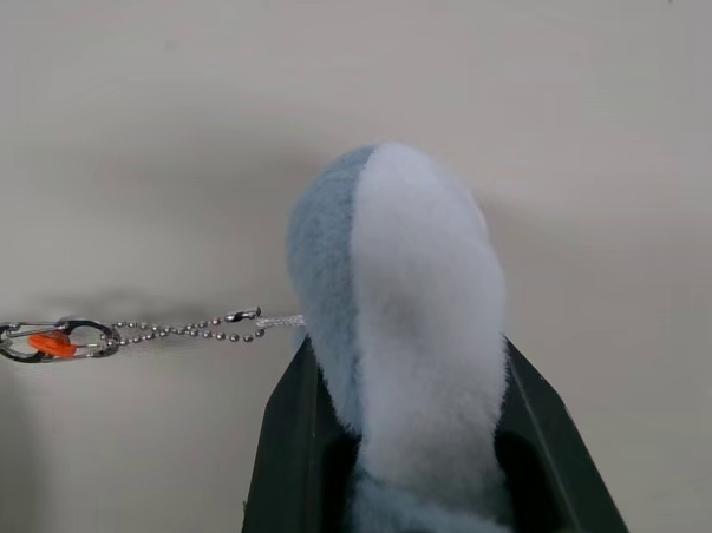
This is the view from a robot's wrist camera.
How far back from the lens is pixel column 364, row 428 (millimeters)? Approximately 62 millimeters
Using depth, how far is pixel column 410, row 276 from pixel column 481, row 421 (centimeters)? Approximately 2.1 centimeters
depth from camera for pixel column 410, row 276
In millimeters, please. Approximately 64 millimeters
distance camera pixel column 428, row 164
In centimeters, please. Approximately 7.6 centimeters
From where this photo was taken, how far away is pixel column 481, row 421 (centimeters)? Approximately 6.2 centimeters
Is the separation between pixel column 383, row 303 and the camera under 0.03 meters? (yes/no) No
